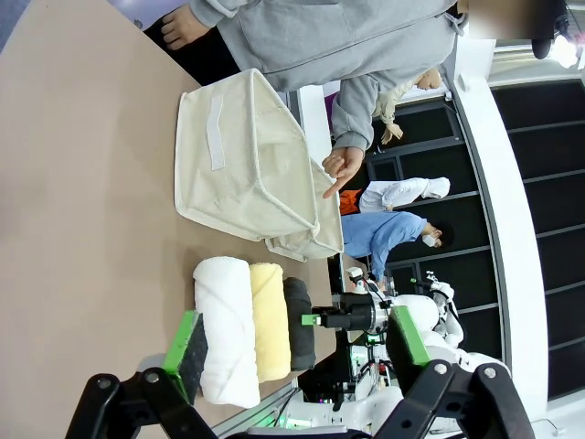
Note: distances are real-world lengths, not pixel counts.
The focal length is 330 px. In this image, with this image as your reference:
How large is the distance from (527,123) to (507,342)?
2.742 m

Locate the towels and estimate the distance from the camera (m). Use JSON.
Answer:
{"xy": [224, 328], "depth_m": 0.421}

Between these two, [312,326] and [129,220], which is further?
[312,326]

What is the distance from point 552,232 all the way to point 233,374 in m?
4.098

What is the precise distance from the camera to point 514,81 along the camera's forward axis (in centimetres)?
346.7

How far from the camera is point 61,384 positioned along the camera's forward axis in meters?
0.230

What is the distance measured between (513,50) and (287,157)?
436.0cm

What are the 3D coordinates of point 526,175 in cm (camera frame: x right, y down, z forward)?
(284.1, -60.0, 330.4)

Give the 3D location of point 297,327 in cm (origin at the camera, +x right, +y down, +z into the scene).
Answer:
(1.1, 22.0, 68.5)

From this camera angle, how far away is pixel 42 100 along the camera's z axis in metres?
0.255

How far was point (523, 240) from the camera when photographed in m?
3.174

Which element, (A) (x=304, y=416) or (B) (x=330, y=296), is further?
(B) (x=330, y=296)

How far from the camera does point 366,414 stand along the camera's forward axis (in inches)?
35.85

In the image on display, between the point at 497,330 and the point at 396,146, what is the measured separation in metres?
2.739

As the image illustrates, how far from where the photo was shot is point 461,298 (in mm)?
3644

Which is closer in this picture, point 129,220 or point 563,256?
point 129,220

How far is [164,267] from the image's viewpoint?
0.415 meters

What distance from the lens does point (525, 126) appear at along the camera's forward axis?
339.5 centimetres
